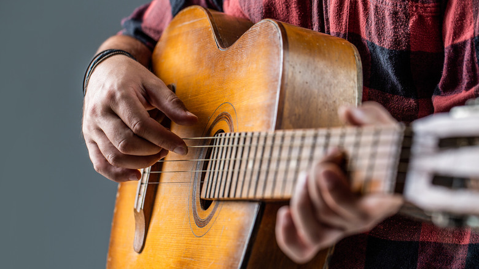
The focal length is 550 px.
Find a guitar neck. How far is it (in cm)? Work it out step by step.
Position in the image: (298, 155)
Edges: (206, 169), (400, 151)
Size in pixels = sqrt((400 - 206)^2 + (169 - 151)^2) = 195 px
True size ≈ 32.1 cm
Distance = focal length * true size / size in pixels = 550 * 32.1 / 195 = 90.5 cm
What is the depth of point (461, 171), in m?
0.710
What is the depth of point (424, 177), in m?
0.741
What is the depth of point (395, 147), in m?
0.756
